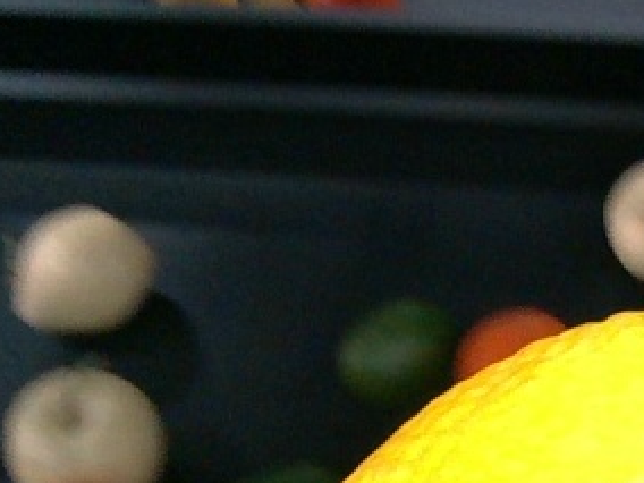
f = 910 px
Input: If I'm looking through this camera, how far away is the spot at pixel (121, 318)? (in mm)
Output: Roughly 626 mm from the viewpoint.
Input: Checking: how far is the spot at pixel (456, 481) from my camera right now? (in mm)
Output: Approximately 68 mm.
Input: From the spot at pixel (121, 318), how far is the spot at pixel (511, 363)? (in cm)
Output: 56.8 cm
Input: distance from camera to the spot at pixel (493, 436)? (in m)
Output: Looks like 0.069 m.
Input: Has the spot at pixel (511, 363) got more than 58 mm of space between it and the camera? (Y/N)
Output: Y
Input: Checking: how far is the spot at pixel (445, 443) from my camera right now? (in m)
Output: 0.073 m.
